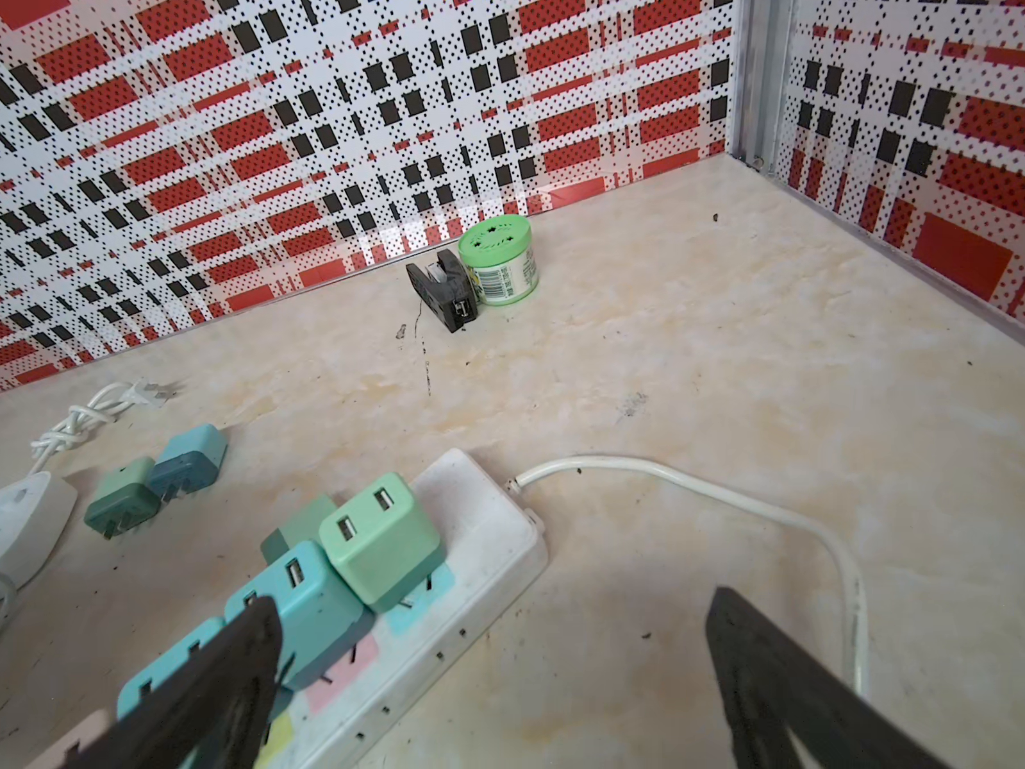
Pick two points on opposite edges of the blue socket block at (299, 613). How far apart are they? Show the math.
Real size ≈ 4.9 cm
Opposite edges: (263, 571), (338, 658)
Size in the image = √((338 − 263)² + (658 − 571)²) = 115 px
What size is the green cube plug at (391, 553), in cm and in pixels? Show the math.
Real size ≈ 4.8 cm
Opposite edges: (351, 499), (415, 586)
Size in the image = √((415 − 351)² + (586 − 499)²) = 108 px
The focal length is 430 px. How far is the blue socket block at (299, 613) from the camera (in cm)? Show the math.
Distance from the camera = focal length × real size / size in the image = 430 × 4.9 / 115 = 18.3 cm
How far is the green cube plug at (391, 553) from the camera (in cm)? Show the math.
Distance from the camera = focal length × real size / size in the image = 430 × 4.8 / 108 = 19.1 cm
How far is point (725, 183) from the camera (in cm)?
43.6
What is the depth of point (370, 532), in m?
0.174
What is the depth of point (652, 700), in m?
0.173
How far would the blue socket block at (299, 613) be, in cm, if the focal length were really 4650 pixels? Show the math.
Distance from the camera = focal length × real size / size in the image = 4650 × 4.9 / 115 = 198.1 cm
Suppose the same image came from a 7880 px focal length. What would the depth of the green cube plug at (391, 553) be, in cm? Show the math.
Distance from the camera = focal length × real size / size in the image = 7880 × 4.8 / 108 = 350.2 cm
